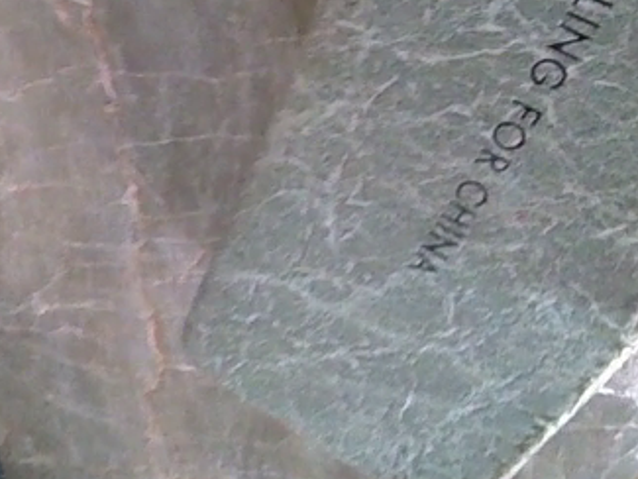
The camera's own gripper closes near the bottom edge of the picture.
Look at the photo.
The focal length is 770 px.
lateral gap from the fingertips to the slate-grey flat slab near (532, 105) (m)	0.03 right
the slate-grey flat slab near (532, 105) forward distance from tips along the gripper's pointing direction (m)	0.03
